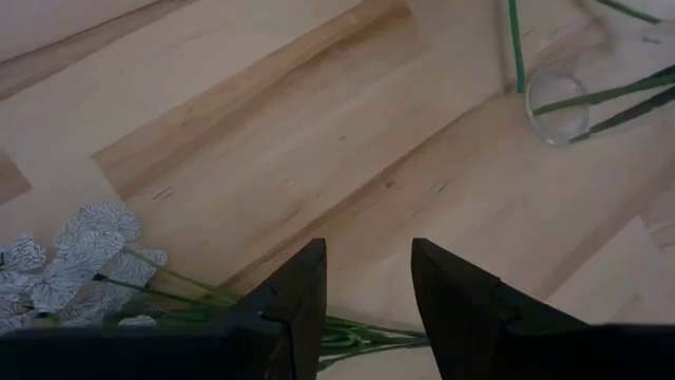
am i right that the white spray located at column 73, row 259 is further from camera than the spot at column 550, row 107 no
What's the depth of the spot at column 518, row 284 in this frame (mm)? roughly 232 millimetres
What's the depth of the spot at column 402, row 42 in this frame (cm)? roughly 21.7 centimetres
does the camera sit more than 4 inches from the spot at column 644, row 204 yes
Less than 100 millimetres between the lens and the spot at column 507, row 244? no
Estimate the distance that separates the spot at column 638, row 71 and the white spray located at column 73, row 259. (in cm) roughly 38.8 centimetres
